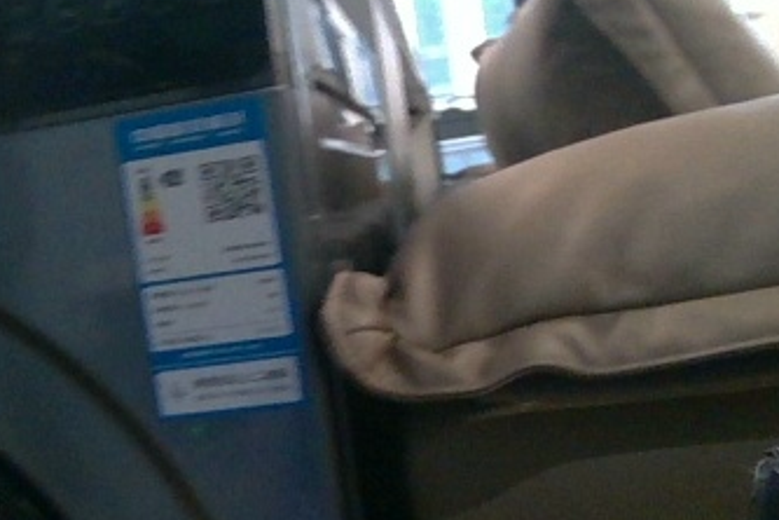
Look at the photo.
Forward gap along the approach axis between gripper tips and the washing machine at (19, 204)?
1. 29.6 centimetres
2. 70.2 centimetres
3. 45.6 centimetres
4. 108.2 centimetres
1

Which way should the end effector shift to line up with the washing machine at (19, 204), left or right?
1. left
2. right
1

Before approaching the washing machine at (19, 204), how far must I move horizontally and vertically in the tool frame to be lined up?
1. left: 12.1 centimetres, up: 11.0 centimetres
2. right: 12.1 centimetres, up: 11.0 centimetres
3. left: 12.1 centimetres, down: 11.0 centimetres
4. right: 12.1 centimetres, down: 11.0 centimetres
3

